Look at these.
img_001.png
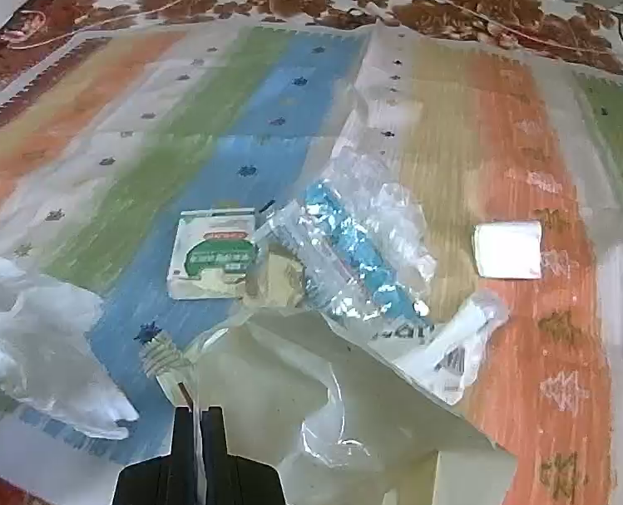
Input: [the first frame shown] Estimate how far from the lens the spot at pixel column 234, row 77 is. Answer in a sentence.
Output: That's 742 mm.
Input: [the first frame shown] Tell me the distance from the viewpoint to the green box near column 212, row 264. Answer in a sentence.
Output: Its depth is about 409 mm.
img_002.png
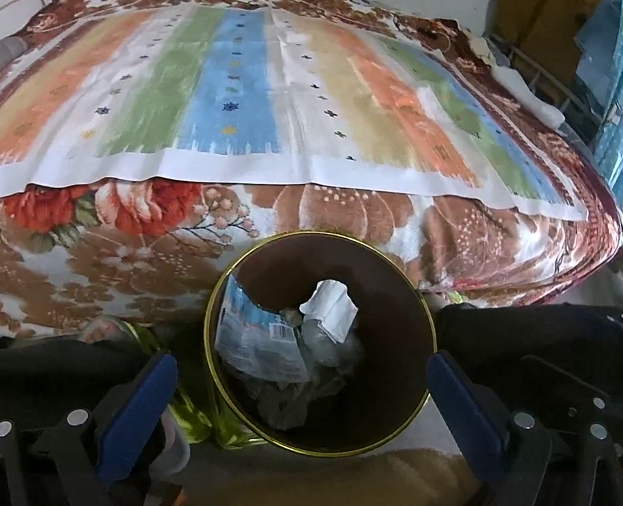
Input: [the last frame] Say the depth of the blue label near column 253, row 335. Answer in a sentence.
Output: It's about 357 mm away.
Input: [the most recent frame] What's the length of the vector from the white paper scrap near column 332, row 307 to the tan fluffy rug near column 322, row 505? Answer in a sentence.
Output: It's about 231 mm.
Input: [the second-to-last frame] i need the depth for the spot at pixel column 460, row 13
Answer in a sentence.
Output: I'd say 927 mm.
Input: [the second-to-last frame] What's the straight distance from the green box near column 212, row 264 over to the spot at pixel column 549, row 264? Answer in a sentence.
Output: The distance is about 305 mm.
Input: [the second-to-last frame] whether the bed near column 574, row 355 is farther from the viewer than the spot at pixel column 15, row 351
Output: yep
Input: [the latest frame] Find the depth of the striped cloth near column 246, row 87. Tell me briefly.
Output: Depth: 425 mm.
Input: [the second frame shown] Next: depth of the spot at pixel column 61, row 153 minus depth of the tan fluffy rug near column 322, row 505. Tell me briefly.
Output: 49 mm, approximately.
